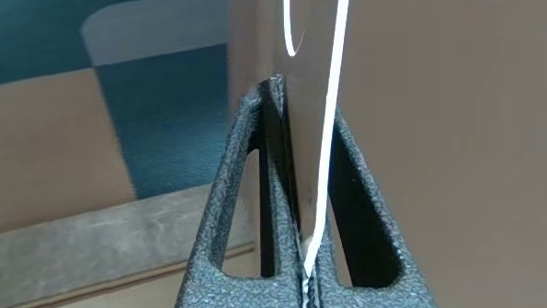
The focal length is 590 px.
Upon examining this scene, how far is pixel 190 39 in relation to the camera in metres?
2.10

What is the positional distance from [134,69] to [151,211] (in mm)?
687

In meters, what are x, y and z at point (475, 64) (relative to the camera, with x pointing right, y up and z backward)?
(0.139, 0.063, -0.424)

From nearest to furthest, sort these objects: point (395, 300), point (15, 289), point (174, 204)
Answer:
1. point (395, 300)
2. point (15, 289)
3. point (174, 204)

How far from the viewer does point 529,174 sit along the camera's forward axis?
393mm

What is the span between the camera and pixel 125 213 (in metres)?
1.41

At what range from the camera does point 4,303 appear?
1189 mm

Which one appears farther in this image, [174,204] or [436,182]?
[174,204]

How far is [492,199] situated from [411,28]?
0.15m

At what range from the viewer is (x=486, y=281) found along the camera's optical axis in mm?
463

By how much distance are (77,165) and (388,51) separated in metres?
1.20

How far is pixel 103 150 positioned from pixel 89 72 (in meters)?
0.43

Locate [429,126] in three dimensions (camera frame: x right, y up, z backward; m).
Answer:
(0.126, 0.023, -0.498)

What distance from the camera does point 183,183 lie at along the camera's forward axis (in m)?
1.51

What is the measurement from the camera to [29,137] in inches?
64.38

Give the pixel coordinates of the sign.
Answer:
(322, 30)

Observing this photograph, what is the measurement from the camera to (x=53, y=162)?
1560 millimetres

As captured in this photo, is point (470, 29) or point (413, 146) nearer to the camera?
point (470, 29)
